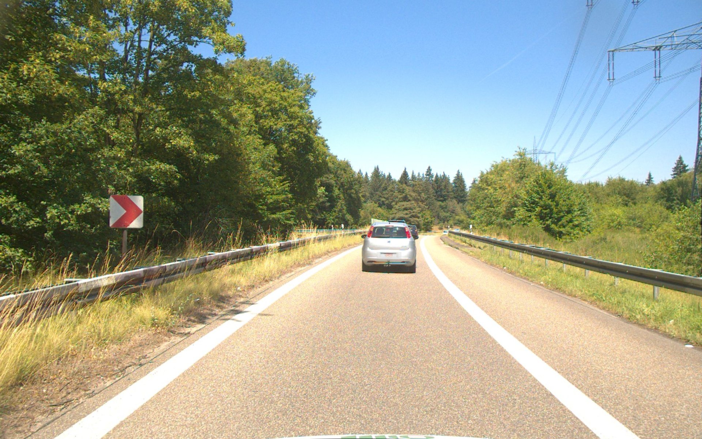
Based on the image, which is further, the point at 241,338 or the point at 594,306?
the point at 594,306

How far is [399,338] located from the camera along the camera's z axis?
7.93 metres

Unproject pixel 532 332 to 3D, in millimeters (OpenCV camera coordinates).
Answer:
(2507, 1589, 8425)

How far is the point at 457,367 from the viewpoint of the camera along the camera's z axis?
633 centimetres

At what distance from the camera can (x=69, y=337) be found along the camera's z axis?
5.86m

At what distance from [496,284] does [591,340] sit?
23.6 ft

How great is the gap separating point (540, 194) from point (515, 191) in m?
6.13

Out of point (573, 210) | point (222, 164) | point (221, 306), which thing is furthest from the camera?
point (573, 210)

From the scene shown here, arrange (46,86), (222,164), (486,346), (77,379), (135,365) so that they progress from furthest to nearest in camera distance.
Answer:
(222,164) > (46,86) > (486,346) > (135,365) > (77,379)

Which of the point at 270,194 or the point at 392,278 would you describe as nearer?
the point at 392,278

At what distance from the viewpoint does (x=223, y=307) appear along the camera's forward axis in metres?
9.90

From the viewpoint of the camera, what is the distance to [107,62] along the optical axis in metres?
15.9

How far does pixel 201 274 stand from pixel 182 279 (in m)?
1.24

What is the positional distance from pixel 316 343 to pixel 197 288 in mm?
3304

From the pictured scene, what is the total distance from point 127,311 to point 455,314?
5.20 meters

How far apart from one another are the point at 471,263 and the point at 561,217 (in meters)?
33.6

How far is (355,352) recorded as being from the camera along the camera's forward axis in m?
6.89

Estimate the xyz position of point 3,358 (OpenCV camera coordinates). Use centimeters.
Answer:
(-262, 101, 438)

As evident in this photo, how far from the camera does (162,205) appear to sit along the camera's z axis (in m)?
24.0

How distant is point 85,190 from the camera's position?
53.4ft

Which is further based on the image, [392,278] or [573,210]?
[573,210]

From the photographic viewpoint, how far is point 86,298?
6.81 meters

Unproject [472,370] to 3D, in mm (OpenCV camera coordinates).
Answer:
(1224, 1561, 6263)
